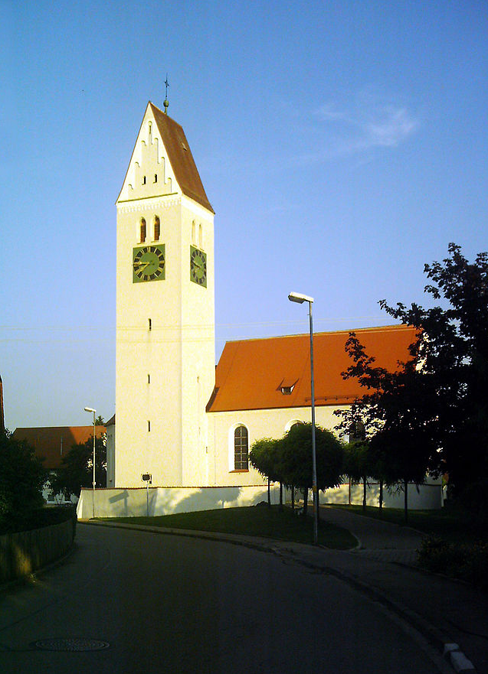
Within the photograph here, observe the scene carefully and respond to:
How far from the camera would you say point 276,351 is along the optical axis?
63.9 metres

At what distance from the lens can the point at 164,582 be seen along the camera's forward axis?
54.5 ft

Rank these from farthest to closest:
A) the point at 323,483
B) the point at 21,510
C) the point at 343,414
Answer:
1. the point at 323,483
2. the point at 343,414
3. the point at 21,510

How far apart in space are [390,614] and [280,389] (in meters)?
47.5

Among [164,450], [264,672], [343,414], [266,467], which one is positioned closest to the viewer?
[264,672]

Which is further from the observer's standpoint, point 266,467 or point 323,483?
point 266,467

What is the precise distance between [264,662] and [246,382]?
5306 centimetres

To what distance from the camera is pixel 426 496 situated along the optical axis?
5306 cm

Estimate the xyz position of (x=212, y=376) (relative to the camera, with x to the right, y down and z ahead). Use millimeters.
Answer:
(-2436, 3030, 61846)

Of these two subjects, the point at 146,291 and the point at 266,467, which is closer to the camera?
the point at 266,467

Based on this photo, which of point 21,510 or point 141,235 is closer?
point 21,510

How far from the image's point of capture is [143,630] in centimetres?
1073

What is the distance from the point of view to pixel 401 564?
62.6ft

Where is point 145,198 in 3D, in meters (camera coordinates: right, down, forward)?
(-7.54, -10.66, 61.31)

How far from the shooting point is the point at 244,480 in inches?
2275

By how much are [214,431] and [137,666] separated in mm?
51540

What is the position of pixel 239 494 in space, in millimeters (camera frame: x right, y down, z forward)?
(-301, 10348, 52286)

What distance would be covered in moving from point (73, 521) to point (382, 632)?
69.1 ft

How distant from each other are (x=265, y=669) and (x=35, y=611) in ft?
18.5

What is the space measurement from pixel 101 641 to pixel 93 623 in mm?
1606

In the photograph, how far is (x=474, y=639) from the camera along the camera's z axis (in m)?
9.67

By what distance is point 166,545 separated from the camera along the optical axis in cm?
2879

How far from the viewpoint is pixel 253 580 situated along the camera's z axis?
17.0m
